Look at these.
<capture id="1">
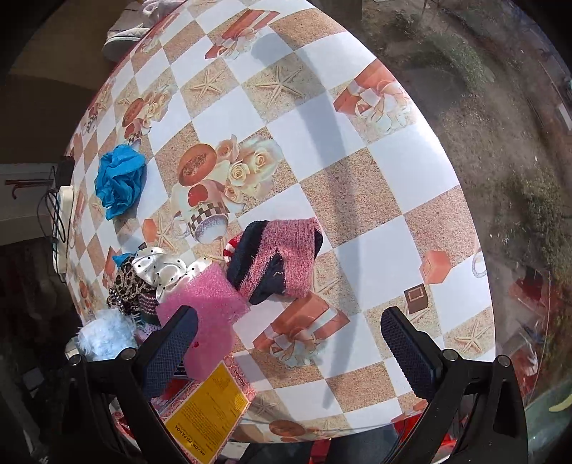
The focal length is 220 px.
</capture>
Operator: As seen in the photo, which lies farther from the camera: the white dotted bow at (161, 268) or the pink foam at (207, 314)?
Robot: the white dotted bow
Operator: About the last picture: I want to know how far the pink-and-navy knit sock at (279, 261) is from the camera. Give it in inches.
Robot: 6 inches
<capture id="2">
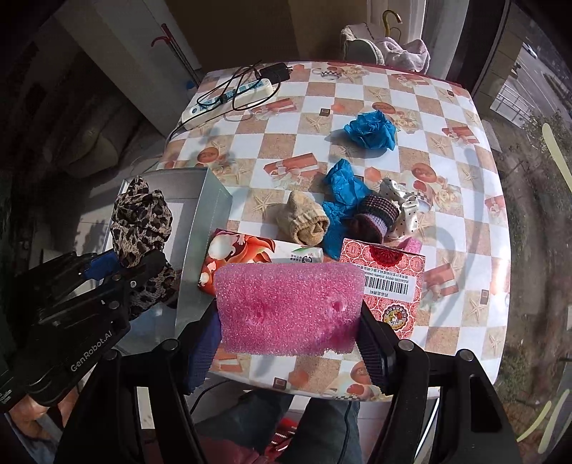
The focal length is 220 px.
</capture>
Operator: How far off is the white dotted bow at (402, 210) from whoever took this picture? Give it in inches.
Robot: 10 inches
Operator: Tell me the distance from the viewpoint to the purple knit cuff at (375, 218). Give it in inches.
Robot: 11 inches
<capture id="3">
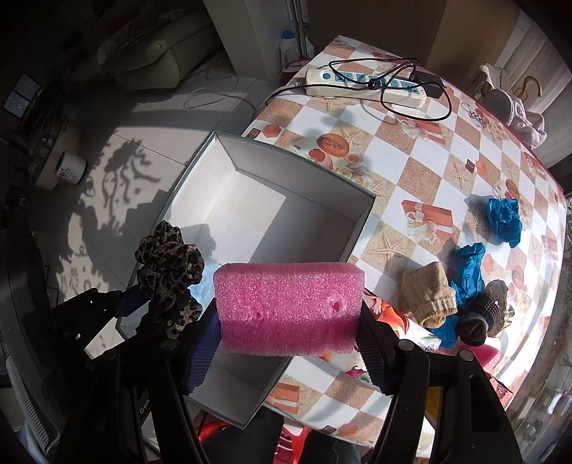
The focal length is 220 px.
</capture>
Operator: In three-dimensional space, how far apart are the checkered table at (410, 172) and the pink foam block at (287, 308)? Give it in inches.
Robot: 12 inches
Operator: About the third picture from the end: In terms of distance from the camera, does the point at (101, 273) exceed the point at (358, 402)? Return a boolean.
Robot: true
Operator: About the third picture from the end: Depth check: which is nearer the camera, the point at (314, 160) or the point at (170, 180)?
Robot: the point at (314, 160)
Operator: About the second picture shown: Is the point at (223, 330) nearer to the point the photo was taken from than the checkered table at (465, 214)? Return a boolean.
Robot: true
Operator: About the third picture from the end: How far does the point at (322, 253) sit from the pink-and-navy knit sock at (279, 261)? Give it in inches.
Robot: 2 inches
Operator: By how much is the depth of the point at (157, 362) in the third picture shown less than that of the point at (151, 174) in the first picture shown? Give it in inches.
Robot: 6 inches
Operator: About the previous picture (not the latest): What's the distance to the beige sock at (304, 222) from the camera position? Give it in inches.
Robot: 11 inches
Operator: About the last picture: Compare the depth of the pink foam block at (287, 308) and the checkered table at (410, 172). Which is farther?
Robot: the checkered table
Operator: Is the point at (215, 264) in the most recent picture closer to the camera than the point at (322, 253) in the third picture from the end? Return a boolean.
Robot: false
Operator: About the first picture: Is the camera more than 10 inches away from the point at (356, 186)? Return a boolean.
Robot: false
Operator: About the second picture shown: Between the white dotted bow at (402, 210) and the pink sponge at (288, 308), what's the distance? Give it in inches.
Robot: 9 inches
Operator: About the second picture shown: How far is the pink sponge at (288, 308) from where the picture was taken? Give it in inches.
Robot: 4 inches
